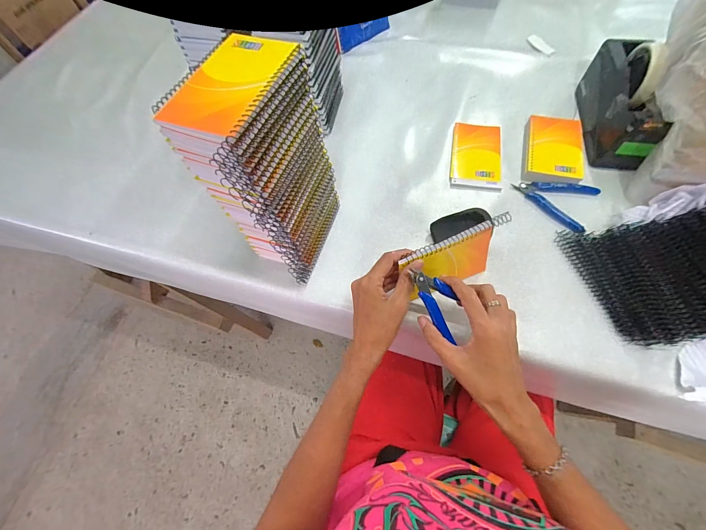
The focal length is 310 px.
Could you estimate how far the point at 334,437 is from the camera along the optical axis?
0.34 metres

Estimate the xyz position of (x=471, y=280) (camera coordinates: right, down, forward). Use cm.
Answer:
(16.6, 2.1, 43.8)

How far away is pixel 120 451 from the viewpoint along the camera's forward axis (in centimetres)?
103.7

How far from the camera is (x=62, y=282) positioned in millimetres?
1271

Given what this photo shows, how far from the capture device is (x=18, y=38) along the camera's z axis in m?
0.79

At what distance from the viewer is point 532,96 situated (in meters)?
0.58

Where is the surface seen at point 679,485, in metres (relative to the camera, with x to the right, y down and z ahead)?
(0.942, 0.634, 0.904)

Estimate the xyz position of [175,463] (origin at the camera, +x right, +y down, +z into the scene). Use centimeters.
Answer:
(-57.6, 64.5, 102.0)

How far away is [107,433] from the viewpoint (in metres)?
1.06

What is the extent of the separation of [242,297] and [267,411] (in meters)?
0.77

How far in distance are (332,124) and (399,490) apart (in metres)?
0.56

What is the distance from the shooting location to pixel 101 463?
1.02 m

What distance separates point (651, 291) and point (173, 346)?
4.459 ft

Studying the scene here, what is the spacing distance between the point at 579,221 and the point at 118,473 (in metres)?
1.41

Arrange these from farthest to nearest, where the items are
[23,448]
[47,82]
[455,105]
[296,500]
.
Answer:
1. [23,448]
2. [47,82]
3. [455,105]
4. [296,500]

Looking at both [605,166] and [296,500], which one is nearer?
[296,500]

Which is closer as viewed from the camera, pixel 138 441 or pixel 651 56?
pixel 651 56

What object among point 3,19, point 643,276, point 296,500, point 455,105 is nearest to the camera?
point 296,500

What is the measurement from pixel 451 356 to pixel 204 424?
1.07 meters

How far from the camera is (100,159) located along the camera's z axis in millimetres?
584

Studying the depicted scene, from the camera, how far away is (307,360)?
3.865 ft

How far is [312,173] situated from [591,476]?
4.008 feet

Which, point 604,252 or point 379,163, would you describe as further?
point 379,163
